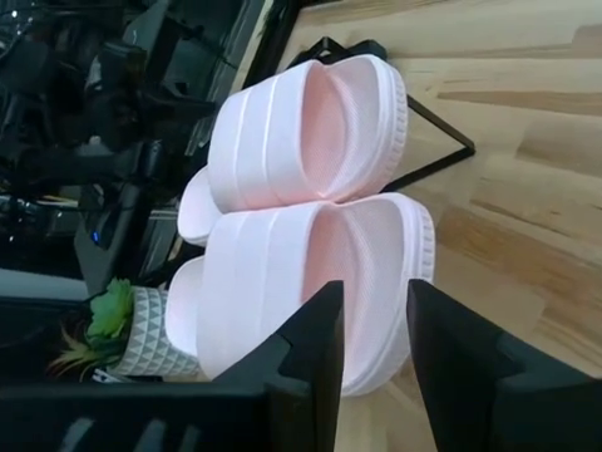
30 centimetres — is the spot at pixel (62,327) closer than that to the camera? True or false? false
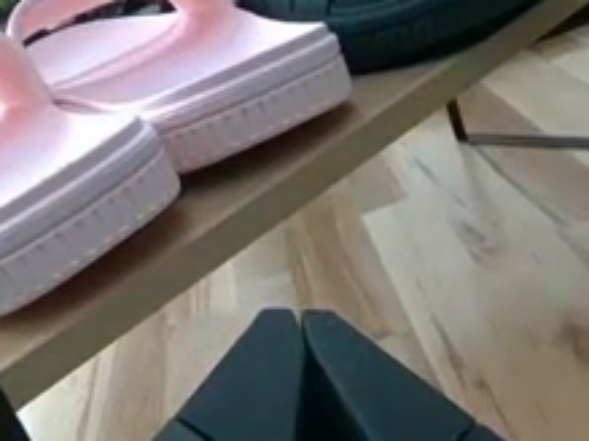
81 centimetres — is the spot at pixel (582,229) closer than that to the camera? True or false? true
